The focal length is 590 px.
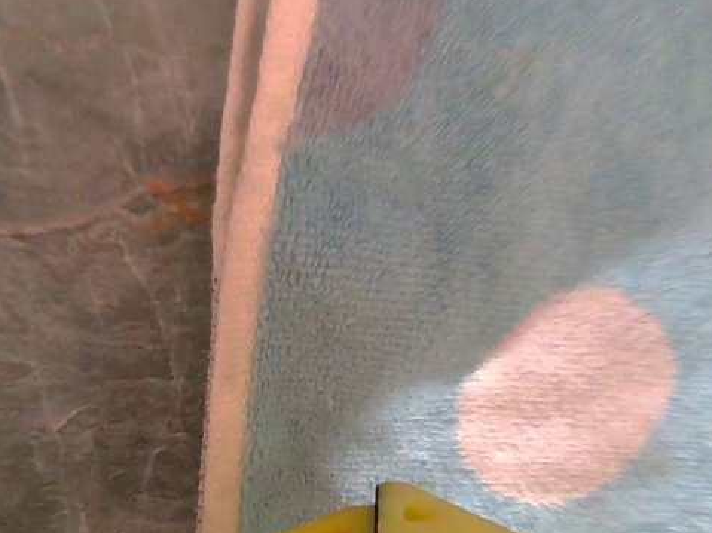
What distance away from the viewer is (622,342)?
114 mm

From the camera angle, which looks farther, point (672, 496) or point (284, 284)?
point (672, 496)

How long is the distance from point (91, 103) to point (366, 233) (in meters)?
0.048

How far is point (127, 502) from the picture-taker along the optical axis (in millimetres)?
104

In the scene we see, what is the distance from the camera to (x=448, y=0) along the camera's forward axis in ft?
0.332

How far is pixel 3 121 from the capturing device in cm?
9.2

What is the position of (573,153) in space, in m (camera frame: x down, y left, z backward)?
(-0.021, -0.040, -0.107)

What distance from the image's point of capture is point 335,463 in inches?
4.10

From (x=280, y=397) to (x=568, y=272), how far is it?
58mm

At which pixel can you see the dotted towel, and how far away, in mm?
(570, 168), 107 mm

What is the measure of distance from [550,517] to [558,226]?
5.9 cm

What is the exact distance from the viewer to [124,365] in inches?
3.95

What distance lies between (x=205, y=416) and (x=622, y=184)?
88 millimetres

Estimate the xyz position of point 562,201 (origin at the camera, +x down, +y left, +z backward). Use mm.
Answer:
(-12, -38, -108)

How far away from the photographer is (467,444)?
0.109m

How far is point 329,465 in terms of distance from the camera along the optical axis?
0.104 metres

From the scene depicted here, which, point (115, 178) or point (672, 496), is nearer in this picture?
point (115, 178)
